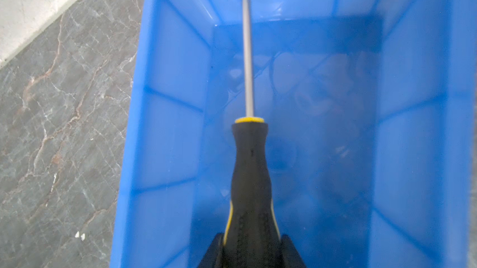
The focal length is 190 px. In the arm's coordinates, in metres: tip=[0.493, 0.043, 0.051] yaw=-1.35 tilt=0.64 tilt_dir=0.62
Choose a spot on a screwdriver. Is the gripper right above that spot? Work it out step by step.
Screwdriver: at (251, 238)
Spot straight below the gripper: (252, 240)
Gap right in the image ≈ 0.006 m
Gap up in the image ≈ 0.009 m
Image right, in the arm's axes = (cos(yaw), sin(yaw)) = (cos(-1.35), sin(-1.35)) = (0.219, -0.976)
Image up, in the arm's axes = (-sin(yaw), cos(yaw)) = (0.976, 0.219)
Move = gap right × image right + gap up × image up = 0.006 × (0.219, -0.976) + 0.009 × (0.976, 0.219) = (0.010, -0.004) m
Goal = tip + move = (0.493, 0.043) + (0.010, -0.004) = (0.503, 0.039) m
Distance to move = √(0.010² + (-0.004)²) = 0.011 m
Lined up (within 0.02 m)? 0.011 < 0.02, so yes
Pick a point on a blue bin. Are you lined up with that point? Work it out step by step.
Blue bin: at (366, 36)
Spot straight below the gripper: (252, 240)
Gap right in the image ≈ 0.067 m
Gap up in the image ≈ 0.109 m
Image right, in the arm's axes = (cos(yaw), sin(yaw)) = (cos(-1.35), sin(-1.35)) = (0.219, -0.976)
Image up, in the arm's axes = (-sin(yaw), cos(yaw)) = (0.976, 0.219)
Move = gap right × image right + gap up × image up = 0.067 × (0.219, -0.976) + 0.109 × (0.976, 0.219) = (0.121, -0.042) m
Goal = tip + move = (0.493, 0.043) + (0.121, -0.042) = (0.614, 0.001) m
Distance to move = √(0.121² + (-0.042)²) = 0.128 m
Lined up (within 0.02 m)? 0.128 ≥ 0.02, so no
